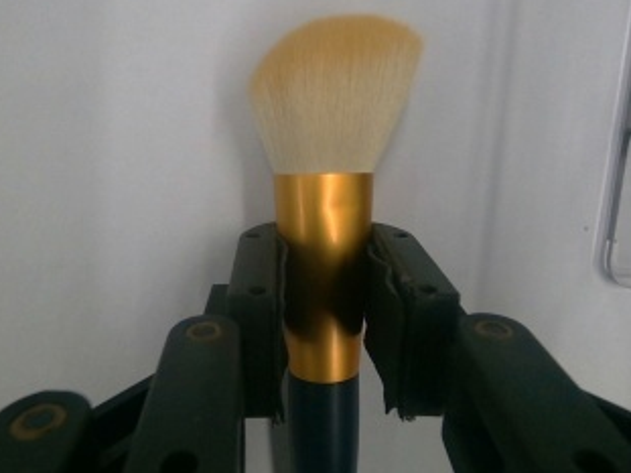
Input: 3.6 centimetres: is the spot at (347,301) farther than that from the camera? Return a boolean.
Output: True
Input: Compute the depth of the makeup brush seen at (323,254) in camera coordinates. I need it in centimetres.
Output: The depth is 8.3 centimetres.
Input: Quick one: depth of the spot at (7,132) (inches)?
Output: Maybe 3.6 inches.
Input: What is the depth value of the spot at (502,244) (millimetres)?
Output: That's 125 millimetres.
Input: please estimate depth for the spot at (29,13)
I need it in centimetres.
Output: The spot at (29,13) sits about 9.0 centimetres away.
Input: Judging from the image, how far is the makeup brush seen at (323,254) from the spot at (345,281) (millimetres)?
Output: Roughly 7 millimetres.
